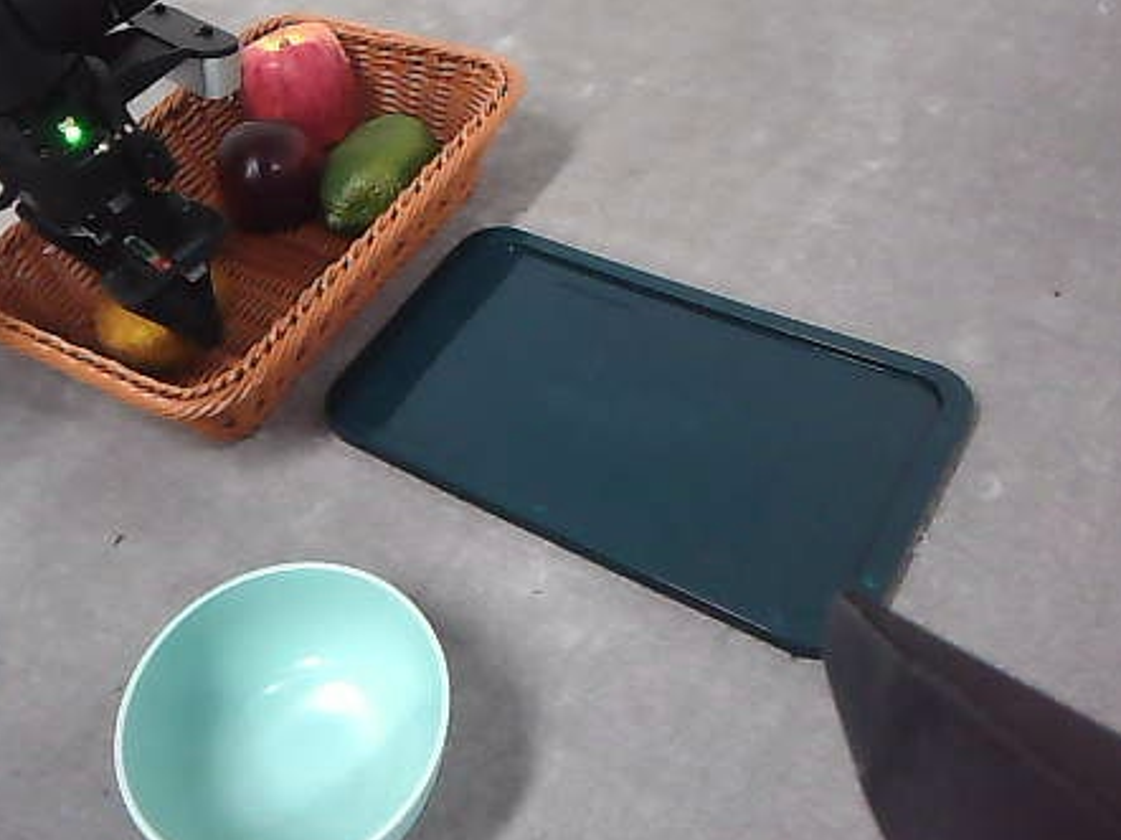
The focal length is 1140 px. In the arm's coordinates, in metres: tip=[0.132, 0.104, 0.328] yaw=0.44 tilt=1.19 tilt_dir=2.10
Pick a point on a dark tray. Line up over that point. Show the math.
Dark tray: at (749, 460)
Where the gripper would land: below the picture
Offset right in the picture ~ 0.095 m
Offset up in the picture ~ 0.268 m
Picture right, in the arm's axes = (cos(yaw), sin(yaw)) = (cos(0.44), sin(0.44)) = (0.905, 0.426)
Picture up, in the arm's axes = (-sin(yaw), cos(yaw)) = (-0.426, 0.905)
Move = offset right * picture right + offset up * picture up = 0.095 * (0.905, 0.426) + 0.268 * (-0.426, 0.905) = (-0.028, 0.283) m
Goal = tip + move = (0.132, 0.104) + (-0.028, 0.283) = (0.104, 0.387) m
Length of the move = sqrt((-0.028)**2 + 0.283**2) = 0.284 m
Already lined up (within 0.02 m)? 0.284 >= 0.02, so no
